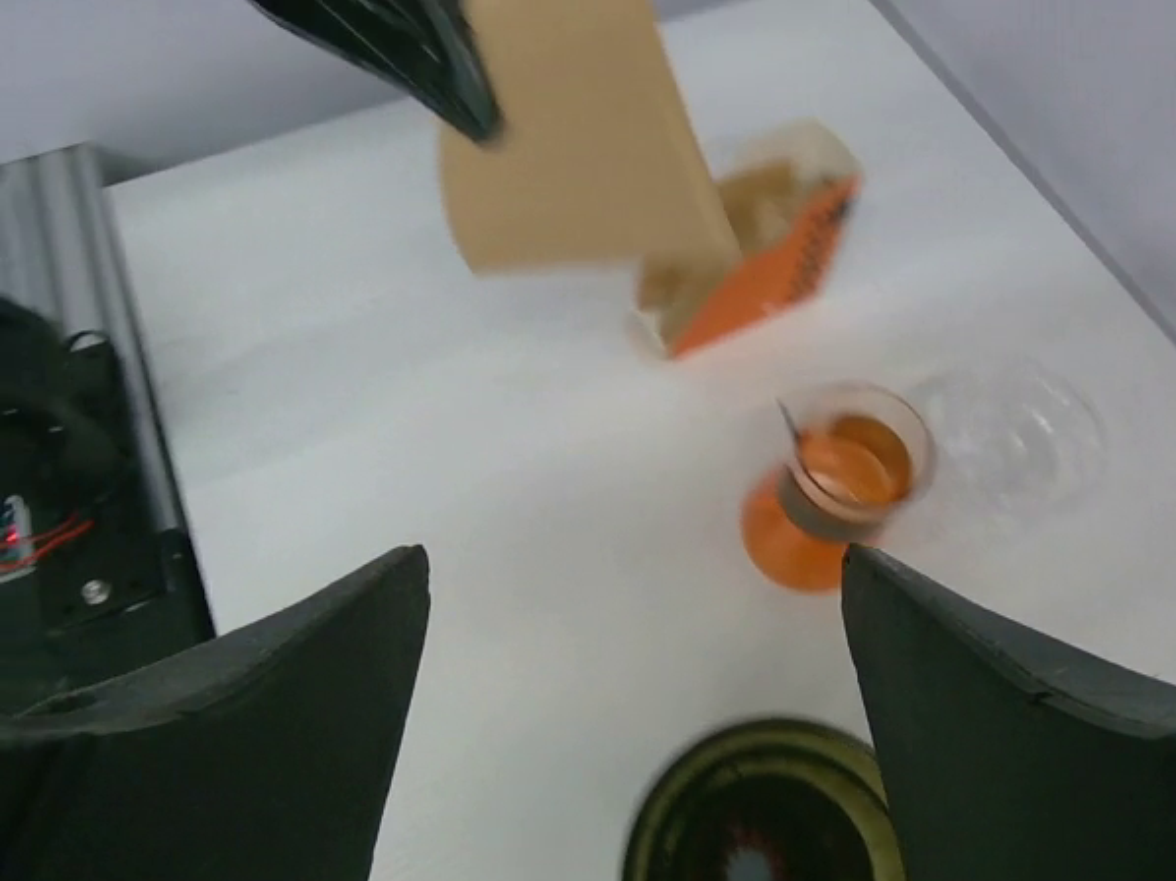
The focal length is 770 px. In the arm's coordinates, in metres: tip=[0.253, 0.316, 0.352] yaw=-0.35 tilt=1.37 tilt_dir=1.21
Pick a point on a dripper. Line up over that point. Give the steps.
Dripper: pixel (767, 856)
Where the gripper would land: (613, 772)
Error right in the picture ≈ 0.064 m
Error up in the picture ≈ -0.047 m
Picture right, in the arm's axes = (cos(yaw), sin(yaw)) = (cos(-0.35), sin(-0.35)) = (0.939, -0.343)
Picture up, in the arm's axes = (-sin(yaw), cos(yaw)) = (0.343, 0.939)
Move = error right · picture right + error up · picture up = 0.064 · (0.939, -0.343) + (-0.047) · (0.343, 0.939) = (0.044, -0.066) m
New position = tip + move = (0.253, 0.316) + (0.044, -0.066) = (0.297, 0.250) m
Distance to move = √(0.044² + (-0.066)²) = 0.079 m
Already lined up (within 0.02 m)? 0.079 ≥ 0.02, so no
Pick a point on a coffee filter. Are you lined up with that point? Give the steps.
Coffee filter: pixel (569, 136)
Where the gripper would land: (613, 772)
Error right in the picture ≈ -0.020 m
Error up in the picture ≈ 0.161 m
Picture right, in the arm's axes = (cos(yaw), sin(yaw)) = (cos(-0.35), sin(-0.35)) = (0.939, -0.343)
Picture up, in the arm's axes = (-sin(yaw), cos(yaw)) = (0.343, 0.939)
Move = error right · picture right + error up · picture up = -0.020 · (0.939, -0.343) + 0.161 · (0.343, 0.939) = (0.036, 0.158) m
New position = tip + move = (0.253, 0.316) + (0.036, 0.158) = (0.289, 0.474) m
Distance to move = √(0.036² + 0.158²) = 0.162 m
Lined up (within 0.02 m)? 0.162 ≥ 0.02, so no
